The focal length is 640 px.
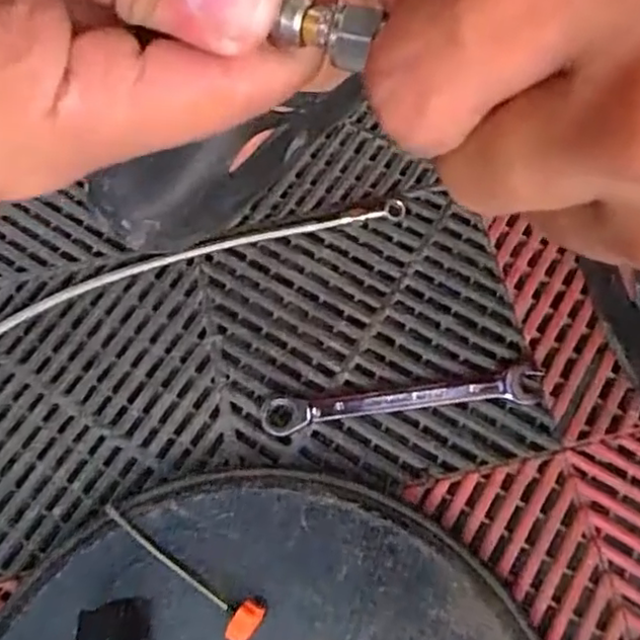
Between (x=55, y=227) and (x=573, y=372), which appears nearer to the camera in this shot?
(x=573, y=372)

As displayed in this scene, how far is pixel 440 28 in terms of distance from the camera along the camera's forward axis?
0.090m

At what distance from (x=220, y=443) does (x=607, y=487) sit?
0.236 metres

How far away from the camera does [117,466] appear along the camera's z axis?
40.2 centimetres

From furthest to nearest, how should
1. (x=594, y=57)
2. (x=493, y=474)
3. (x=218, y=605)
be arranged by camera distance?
(x=493, y=474), (x=218, y=605), (x=594, y=57)

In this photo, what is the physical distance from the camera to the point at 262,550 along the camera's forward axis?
0.357m

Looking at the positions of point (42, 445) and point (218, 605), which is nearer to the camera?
point (218, 605)

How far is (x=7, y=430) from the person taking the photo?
413mm

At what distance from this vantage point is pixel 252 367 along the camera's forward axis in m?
0.425

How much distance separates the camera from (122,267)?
1.485 ft

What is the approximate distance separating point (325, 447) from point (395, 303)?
107 mm

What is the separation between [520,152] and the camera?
0.307 feet

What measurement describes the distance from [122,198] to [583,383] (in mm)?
314

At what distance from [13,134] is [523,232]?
39.3 centimetres

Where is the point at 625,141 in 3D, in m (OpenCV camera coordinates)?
(0.036, -0.021, 0.076)

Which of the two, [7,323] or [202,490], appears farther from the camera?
[7,323]

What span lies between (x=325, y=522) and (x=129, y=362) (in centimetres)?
17.0

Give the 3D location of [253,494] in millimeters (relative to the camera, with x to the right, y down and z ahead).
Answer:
(-38, 101, 370)

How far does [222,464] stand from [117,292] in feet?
0.470

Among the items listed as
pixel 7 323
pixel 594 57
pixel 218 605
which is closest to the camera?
pixel 594 57

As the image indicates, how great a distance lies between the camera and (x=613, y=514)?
1.244 ft

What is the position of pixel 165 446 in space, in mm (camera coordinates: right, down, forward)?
(-98, 80, 407)

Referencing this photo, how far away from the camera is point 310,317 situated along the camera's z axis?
435 millimetres
